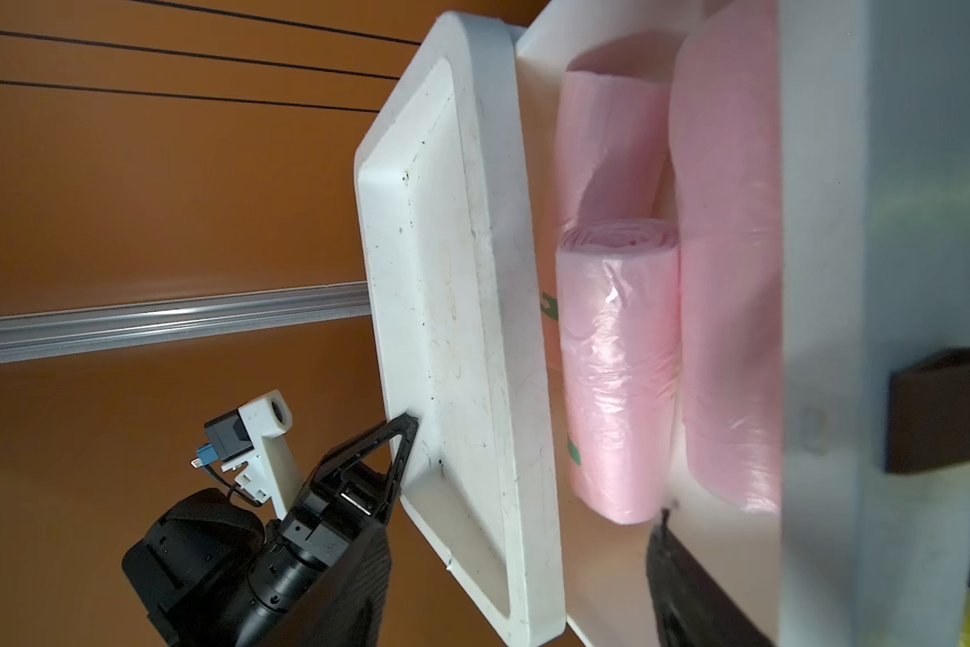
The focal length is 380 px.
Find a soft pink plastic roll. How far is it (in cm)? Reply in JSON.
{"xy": [617, 259], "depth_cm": 13.1}
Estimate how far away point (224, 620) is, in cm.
28.5
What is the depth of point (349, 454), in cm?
30.7
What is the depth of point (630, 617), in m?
0.176
